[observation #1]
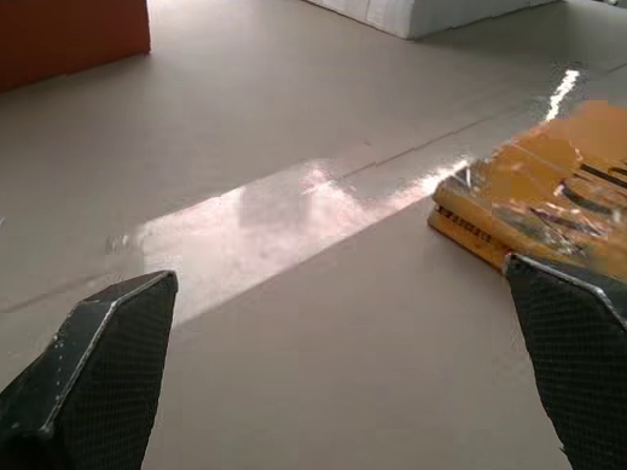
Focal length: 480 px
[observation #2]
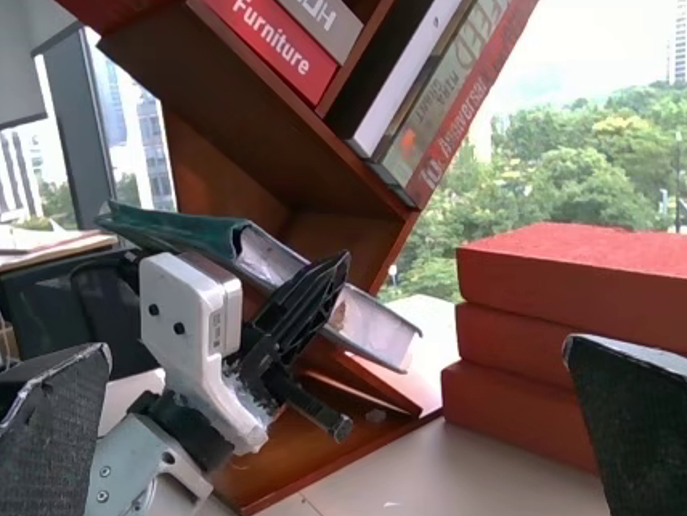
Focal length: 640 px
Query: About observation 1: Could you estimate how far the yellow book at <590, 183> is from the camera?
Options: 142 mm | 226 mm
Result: 226 mm
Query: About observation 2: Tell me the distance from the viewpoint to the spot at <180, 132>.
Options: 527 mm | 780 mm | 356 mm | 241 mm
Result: 527 mm
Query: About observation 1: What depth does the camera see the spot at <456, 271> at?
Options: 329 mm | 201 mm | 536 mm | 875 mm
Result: 201 mm
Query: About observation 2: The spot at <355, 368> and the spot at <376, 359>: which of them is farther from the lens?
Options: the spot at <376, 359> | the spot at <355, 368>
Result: the spot at <355, 368>
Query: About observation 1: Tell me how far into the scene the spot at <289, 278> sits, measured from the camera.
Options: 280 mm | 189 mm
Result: 189 mm
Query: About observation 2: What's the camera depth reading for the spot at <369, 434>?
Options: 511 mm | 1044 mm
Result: 511 mm
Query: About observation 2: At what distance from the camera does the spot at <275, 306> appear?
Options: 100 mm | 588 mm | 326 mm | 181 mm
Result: 326 mm
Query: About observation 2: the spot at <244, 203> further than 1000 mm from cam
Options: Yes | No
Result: No
